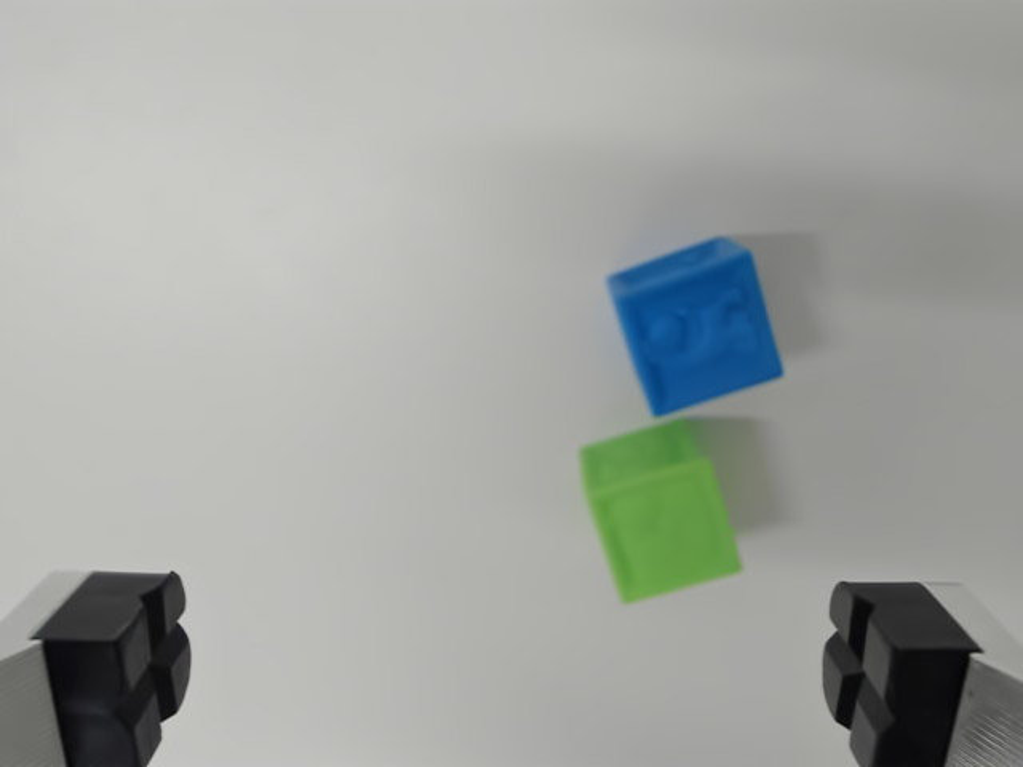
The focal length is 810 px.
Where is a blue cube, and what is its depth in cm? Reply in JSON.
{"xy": [691, 307], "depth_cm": 32.1}
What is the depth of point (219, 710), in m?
0.43
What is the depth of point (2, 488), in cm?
39.7
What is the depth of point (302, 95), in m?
0.35
